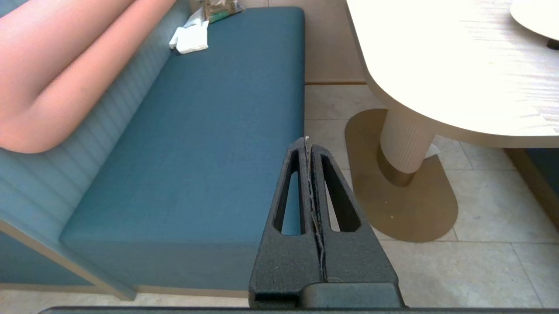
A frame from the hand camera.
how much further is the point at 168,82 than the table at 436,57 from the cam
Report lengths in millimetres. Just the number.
530
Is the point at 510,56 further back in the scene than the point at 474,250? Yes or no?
no
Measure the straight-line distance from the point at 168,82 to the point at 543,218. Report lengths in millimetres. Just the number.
1509
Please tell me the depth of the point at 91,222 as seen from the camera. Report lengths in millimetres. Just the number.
615
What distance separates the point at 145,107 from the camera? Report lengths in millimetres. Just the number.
891
